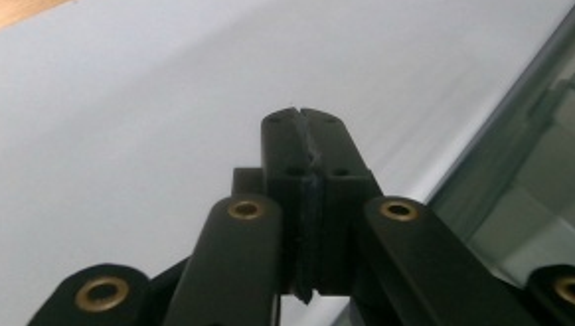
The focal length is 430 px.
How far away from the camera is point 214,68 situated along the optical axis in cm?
21.8

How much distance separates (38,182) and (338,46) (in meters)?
0.171

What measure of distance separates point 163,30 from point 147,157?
79 mm

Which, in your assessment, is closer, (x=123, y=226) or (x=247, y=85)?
(x=123, y=226)

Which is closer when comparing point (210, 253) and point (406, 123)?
point (210, 253)

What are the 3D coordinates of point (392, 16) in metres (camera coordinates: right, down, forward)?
(0.066, -0.093, 0.280)

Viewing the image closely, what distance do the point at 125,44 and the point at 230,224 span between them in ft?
0.551

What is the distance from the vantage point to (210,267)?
0.065m

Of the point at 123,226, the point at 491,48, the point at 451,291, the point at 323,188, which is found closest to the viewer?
the point at 451,291

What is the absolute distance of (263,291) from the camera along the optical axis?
6.1cm

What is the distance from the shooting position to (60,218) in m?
0.157

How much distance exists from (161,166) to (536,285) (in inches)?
5.81

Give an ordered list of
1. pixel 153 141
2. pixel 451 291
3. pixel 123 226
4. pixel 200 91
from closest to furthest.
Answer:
pixel 451 291
pixel 123 226
pixel 153 141
pixel 200 91

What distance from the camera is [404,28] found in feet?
0.907

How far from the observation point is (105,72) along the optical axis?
20.0cm

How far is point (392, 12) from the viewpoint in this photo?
0.928 ft

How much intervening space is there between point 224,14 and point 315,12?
0.057 meters

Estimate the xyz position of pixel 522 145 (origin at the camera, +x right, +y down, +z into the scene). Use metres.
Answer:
(0.098, -0.007, 0.183)

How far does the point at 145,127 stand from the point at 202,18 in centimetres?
8.0

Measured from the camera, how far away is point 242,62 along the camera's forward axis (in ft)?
0.739

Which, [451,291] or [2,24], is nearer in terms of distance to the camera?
[451,291]

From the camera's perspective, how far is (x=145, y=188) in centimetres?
17.2

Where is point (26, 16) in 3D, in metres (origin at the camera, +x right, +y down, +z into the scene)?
(-0.143, -0.080, 0.231)
